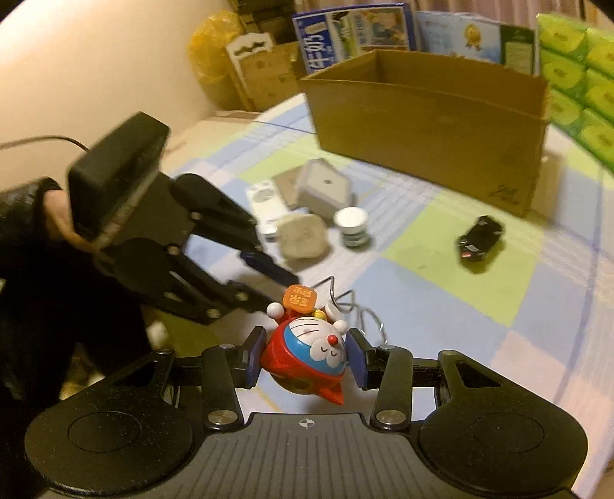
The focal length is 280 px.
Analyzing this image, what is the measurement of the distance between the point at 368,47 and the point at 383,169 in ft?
1.266

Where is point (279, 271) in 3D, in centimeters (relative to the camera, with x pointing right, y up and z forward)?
(-2.3, -0.5, 24.6)

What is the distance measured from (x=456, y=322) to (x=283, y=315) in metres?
0.157

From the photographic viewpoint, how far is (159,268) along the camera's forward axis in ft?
0.600

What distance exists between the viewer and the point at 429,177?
336 mm

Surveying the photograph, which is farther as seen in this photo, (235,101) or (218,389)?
(235,101)

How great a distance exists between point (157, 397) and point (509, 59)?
24.87 inches

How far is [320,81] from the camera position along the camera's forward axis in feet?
1.094

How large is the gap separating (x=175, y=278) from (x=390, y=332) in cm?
17.6

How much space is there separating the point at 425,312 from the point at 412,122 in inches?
8.53

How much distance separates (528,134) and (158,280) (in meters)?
0.346

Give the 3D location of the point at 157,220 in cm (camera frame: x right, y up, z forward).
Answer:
(-11.3, 3.4, 19.7)

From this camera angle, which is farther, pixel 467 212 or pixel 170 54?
pixel 170 54

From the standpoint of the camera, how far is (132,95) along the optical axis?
124.4 centimetres

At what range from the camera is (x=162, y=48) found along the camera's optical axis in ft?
3.867

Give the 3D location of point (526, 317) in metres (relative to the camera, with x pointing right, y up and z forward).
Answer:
(0.199, -0.046, 0.200)

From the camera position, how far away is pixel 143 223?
188 millimetres

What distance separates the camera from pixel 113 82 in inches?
43.71

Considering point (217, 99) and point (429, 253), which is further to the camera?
point (217, 99)

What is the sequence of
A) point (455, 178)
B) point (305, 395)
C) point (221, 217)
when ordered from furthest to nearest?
point (455, 178)
point (221, 217)
point (305, 395)

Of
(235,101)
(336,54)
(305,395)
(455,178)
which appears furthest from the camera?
(235,101)

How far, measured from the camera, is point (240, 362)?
10.2 cm

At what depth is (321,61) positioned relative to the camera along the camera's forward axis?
59.1 centimetres
